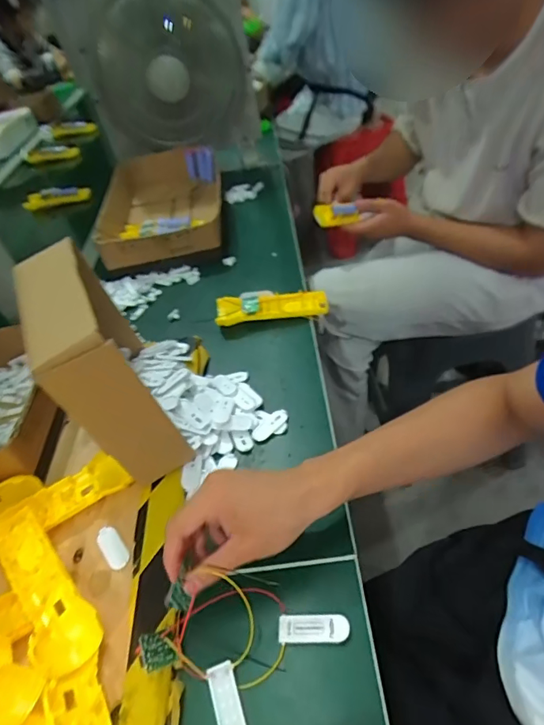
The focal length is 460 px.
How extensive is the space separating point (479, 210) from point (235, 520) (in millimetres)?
818

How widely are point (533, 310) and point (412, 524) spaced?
0.584 m

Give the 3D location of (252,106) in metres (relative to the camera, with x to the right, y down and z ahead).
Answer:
(-0.044, -0.581, 1.039)

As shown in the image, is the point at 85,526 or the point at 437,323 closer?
the point at 85,526

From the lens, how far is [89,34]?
0.893m

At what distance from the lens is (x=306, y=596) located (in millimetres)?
396

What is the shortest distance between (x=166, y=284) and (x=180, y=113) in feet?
1.510

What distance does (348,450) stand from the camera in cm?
41.8

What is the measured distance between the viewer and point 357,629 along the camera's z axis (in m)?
0.370

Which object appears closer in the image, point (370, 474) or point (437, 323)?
point (370, 474)

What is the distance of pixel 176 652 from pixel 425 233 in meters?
0.743

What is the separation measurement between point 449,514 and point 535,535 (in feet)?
2.459

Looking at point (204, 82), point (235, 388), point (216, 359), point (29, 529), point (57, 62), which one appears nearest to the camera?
point (29, 529)

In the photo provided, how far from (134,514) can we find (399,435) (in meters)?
0.277

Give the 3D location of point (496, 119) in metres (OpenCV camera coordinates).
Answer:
(0.380, -0.413, 0.774)

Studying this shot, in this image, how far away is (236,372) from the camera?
595mm

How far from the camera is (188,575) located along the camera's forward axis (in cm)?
37.0

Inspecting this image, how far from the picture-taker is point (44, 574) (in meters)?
0.411

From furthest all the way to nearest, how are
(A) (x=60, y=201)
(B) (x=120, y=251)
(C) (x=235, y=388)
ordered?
(A) (x=60, y=201), (B) (x=120, y=251), (C) (x=235, y=388)

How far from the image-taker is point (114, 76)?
96.0cm

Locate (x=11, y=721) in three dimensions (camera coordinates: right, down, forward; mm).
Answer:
(-181, 250, 318)

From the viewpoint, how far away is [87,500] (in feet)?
1.547

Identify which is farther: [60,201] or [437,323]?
[60,201]
